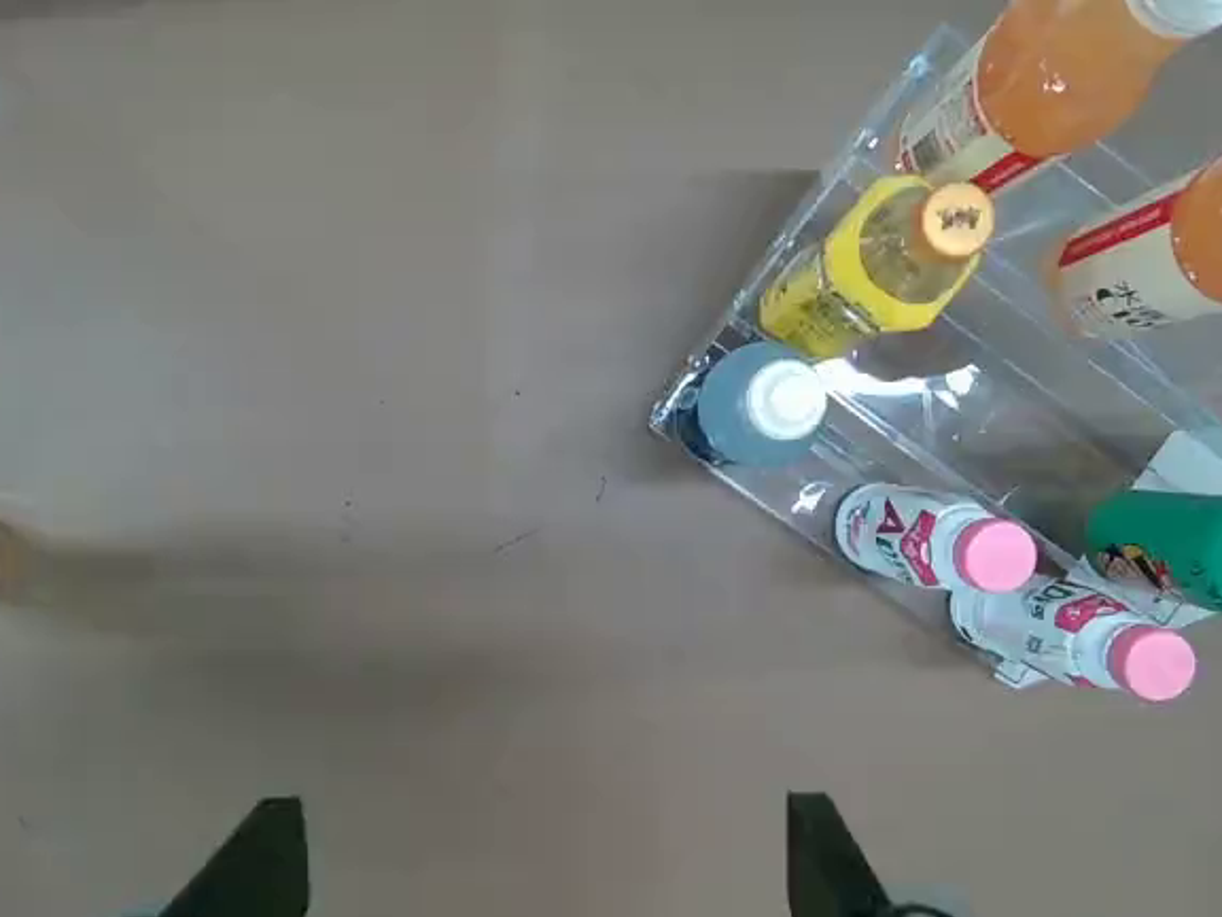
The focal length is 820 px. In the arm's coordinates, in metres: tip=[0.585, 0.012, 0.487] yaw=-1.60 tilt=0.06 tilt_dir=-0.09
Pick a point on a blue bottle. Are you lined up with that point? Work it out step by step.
Blue bottle: at (754, 412)
Going straight down, the gripper lands at: (588, 549)
Gap right in the picture: about 0.087 m
Gap up in the picture: about 0.090 m
Picture right, in the arm's axes = (cos(yaw), sin(yaw)) = (cos(-1.60), sin(-1.60)) = (-0.029, -1.000)
Picture up, in the arm's axes = (-sin(yaw), cos(yaw)) = (1.000, -0.029)
Move = gap right * picture right + gap up * picture up = 0.087 * (-0.029, -1.000) + 0.090 * (1.000, -0.029) = (0.087, -0.090) m
Goal = tip + move = (0.585, 0.012) + (0.087, -0.090) = (0.672, -0.078) m
Distance to move = sqrt(0.087^2 + (-0.090)^2) = 0.125 m
Lined up (within 0.02 m)? 0.125 >= 0.02, so no
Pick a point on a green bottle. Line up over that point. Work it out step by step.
Green bottle: at (1201, 550)
Going straight down, the gripper lands at: (588, 549)
Gap right in the picture: about 0.333 m
Gap up in the picture: about 0.015 m
Picture right, in the arm's axes = (cos(yaw), sin(yaw)) = (cos(-1.60), sin(-1.60)) = (-0.029, -1.000)
Picture up, in the arm's axes = (-sin(yaw), cos(yaw)) = (1.000, -0.029)
Move = gap right * picture right + gap up * picture up = 0.333 * (-0.029, -1.000) + 0.015 * (1.000, -0.029) = (0.005, -0.333) m
Goal = tip + move = (0.585, 0.012) + (0.005, -0.333) = (0.590, -0.321) m
Distance to move = sqrt(0.005^2 + (-0.333)^2) = 0.333 m
Lined up before the move (within 0.02 m)? 0.333 >= 0.02, so no
